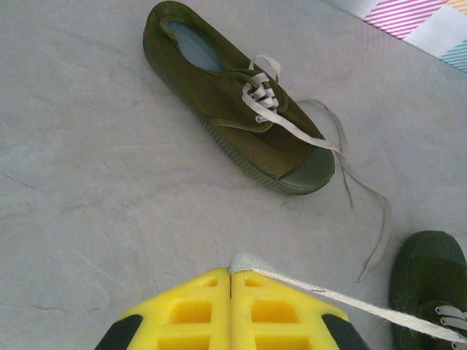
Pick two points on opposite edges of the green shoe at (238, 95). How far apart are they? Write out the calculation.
Actual size ≈ 8.0 cm
Endpoints: (204, 125), (265, 73)
Size in pixels = sqrt((265 - 204)^2 + (125 - 73)^2) = 80 px
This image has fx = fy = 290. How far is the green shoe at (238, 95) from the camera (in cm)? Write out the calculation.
Depth = focal length * actual size / size in pixels = 290 * 8.0 / 80 = 29.0 cm
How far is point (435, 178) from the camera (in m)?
0.435
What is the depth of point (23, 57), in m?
0.281
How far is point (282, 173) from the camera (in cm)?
29.9
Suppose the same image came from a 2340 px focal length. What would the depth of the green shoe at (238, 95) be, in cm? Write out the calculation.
Depth = focal length * actual size / size in pixels = 2340 * 8.0 / 80 = 234.0 cm
